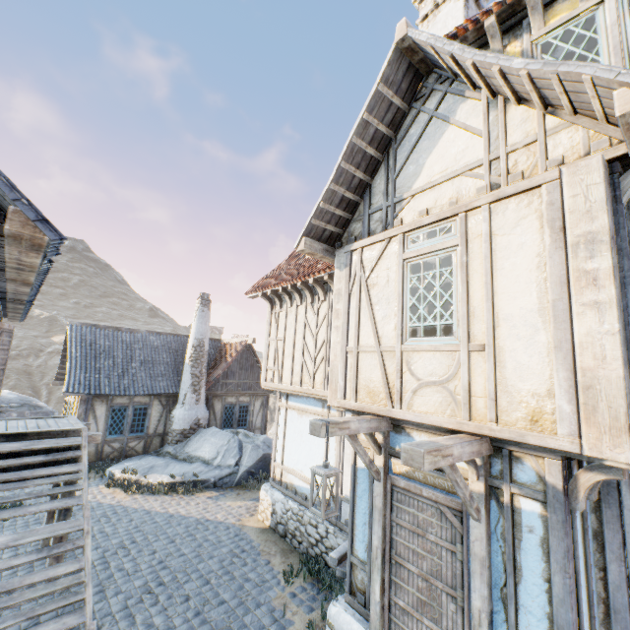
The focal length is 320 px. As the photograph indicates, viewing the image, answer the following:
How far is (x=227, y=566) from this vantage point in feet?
24.0

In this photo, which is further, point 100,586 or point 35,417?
point 35,417

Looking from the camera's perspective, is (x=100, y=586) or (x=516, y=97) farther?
(x=100, y=586)

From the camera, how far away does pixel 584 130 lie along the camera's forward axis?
3576 mm

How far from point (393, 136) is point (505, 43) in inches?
76.7

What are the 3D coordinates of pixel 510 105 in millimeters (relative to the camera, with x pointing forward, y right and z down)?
(4273, 2651, -2838)

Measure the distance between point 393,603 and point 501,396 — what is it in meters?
3.37

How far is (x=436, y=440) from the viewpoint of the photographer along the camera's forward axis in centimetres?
336

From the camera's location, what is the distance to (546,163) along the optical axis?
3.78m

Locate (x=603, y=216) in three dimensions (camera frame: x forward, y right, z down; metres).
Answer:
(3.16, 2.89, -0.99)

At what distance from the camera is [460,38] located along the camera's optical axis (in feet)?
16.2

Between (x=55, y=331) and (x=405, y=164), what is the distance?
7122 cm

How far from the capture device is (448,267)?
14.4 feet

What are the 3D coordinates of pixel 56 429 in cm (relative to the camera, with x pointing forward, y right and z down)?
(652, -535, 237)

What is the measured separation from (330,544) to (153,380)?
11.5 metres

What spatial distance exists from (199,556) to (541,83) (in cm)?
1078

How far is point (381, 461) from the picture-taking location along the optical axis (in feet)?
15.8

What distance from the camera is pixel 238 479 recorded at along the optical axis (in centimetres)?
1229

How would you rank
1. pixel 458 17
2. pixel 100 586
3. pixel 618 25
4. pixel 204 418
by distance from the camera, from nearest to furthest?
pixel 618 25 < pixel 100 586 < pixel 458 17 < pixel 204 418

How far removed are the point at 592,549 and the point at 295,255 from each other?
9920 millimetres

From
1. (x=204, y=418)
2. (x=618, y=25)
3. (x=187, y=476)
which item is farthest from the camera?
(x=204, y=418)

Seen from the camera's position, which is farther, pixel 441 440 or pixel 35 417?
pixel 35 417

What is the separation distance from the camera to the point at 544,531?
10.8ft
